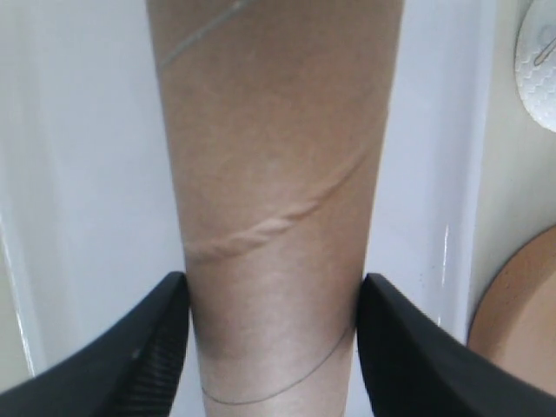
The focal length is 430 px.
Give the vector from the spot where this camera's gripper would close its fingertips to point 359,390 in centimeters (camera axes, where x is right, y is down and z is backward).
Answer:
(4.3, 7.1, -10.1)

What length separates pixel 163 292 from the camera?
0.101 m

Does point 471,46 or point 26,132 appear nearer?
point 26,132

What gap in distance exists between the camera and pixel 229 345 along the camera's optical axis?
0.102m

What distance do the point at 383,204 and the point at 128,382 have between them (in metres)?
0.150

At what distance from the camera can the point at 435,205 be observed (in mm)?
205

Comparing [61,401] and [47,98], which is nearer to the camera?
[61,401]

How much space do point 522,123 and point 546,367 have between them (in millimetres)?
124

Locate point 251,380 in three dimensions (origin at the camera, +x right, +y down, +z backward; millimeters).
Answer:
(-6, 46, -104)

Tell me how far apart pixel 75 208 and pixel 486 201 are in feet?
0.608

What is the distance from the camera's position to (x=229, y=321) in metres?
0.099

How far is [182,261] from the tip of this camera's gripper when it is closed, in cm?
7.3

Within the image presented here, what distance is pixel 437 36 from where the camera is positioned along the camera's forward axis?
18.5 cm

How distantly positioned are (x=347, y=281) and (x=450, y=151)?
0.121m

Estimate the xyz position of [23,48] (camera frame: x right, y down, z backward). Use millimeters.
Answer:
(-88, -49, -150)

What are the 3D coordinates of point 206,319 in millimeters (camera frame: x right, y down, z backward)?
(-17, 31, -105)

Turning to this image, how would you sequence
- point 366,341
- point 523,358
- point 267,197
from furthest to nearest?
1. point 523,358
2. point 366,341
3. point 267,197

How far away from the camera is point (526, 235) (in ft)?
0.720

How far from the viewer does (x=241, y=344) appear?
10.1 centimetres

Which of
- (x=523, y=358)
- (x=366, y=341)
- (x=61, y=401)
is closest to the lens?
(x=61, y=401)

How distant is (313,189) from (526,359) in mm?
192

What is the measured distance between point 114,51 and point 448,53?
13.8cm

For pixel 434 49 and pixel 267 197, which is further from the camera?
pixel 434 49

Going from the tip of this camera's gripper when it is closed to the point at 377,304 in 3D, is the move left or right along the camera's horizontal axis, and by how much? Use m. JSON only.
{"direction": "right", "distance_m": 0.024}

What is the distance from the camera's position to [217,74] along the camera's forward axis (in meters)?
0.076

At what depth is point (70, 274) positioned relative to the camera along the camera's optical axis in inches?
6.77

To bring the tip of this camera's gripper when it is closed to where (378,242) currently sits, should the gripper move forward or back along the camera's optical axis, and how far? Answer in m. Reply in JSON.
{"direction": "forward", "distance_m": 0.082}
